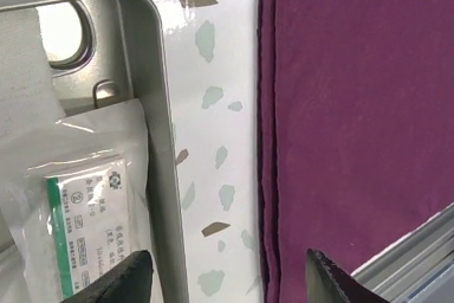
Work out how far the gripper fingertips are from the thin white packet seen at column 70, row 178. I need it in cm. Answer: ~6.3 centimeters
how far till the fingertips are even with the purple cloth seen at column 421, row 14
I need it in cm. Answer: ~17.5 centimeters
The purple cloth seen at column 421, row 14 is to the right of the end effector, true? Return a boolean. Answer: true
